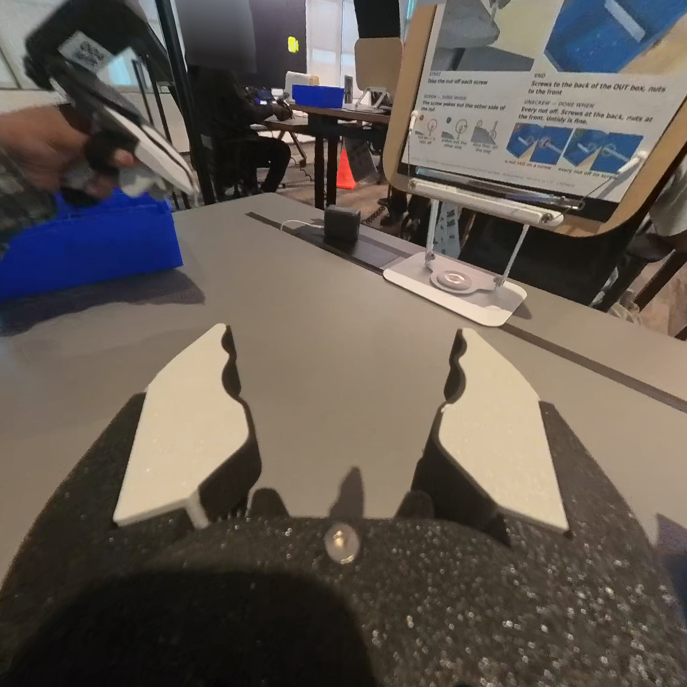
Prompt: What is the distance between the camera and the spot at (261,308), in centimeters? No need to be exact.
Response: Estimated at 44cm.

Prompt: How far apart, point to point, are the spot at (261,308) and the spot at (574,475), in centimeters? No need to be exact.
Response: Best guess: 43cm.

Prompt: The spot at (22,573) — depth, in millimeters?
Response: The camera is 48mm from the spot at (22,573).

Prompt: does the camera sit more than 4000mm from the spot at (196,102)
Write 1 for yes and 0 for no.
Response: 0

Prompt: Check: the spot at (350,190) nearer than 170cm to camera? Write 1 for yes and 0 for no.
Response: 0

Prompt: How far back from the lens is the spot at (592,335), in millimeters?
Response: Estimated at 440mm.

